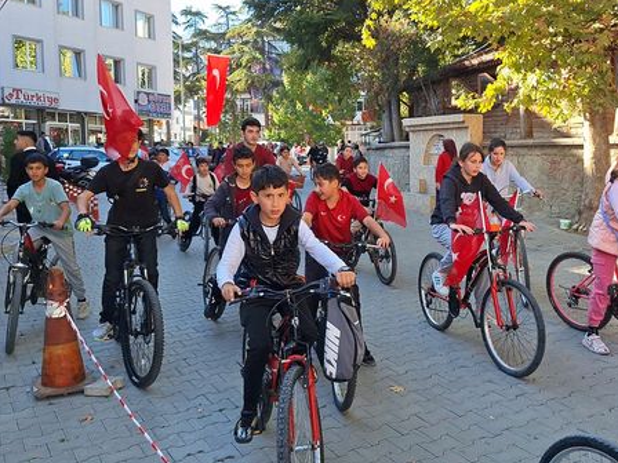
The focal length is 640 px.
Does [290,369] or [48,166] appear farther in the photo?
[48,166]

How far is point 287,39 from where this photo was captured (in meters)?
23.0

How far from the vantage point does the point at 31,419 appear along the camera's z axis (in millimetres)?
4539

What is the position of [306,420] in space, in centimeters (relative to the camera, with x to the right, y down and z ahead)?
(-1, 94, 320)

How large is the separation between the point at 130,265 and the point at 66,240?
50.1 inches

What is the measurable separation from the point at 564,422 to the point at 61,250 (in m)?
4.85

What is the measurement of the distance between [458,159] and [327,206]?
1257 mm

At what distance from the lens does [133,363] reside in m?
5.18

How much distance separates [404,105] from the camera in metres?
26.7

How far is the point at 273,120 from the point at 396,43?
34748 mm

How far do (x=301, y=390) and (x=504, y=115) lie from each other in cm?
1763

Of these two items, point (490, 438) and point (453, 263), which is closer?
point (490, 438)

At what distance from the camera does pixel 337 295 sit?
3370 mm

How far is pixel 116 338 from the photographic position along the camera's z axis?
20.0ft

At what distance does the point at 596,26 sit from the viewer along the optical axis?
957 centimetres

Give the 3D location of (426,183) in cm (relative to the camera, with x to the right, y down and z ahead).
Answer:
(298, -120, 1608)

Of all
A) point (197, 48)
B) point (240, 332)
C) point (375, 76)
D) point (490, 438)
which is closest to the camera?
point (490, 438)

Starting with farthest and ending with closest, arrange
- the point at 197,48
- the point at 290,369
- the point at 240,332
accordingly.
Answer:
the point at 197,48
the point at 240,332
the point at 290,369

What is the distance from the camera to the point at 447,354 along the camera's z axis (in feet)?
18.1

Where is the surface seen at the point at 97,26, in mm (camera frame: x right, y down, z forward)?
(-11604, -11266, 36061)

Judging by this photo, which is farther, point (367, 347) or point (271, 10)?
point (271, 10)

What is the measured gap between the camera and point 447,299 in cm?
582

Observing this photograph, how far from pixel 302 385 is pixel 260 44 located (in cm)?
5417
